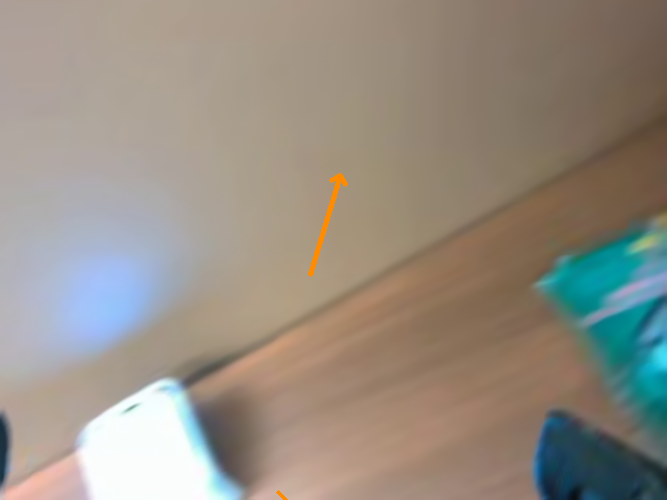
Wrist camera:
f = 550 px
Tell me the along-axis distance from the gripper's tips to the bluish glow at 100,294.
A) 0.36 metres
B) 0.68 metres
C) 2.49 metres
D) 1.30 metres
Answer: A) 0.36 metres
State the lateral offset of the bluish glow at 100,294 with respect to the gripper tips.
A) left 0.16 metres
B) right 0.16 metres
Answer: A) left 0.16 metres
